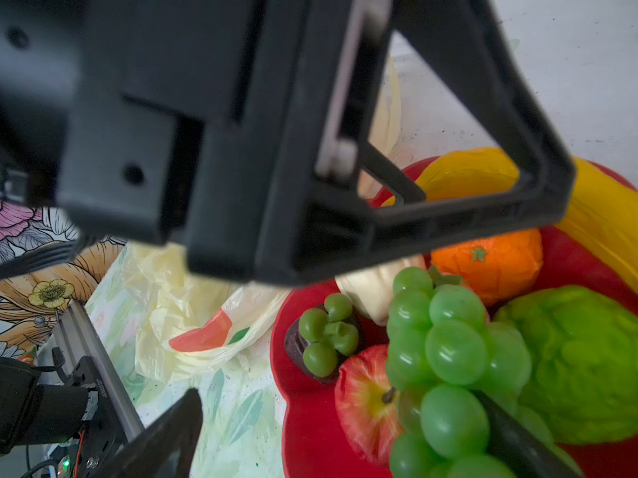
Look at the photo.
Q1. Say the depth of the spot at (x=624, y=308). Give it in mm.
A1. 123 mm

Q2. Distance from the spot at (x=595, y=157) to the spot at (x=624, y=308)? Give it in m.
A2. 0.133 m

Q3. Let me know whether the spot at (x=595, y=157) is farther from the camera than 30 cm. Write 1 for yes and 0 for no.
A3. 0

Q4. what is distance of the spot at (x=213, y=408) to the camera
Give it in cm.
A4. 27.7 cm

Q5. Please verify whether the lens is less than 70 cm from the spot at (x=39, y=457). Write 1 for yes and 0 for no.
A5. 1

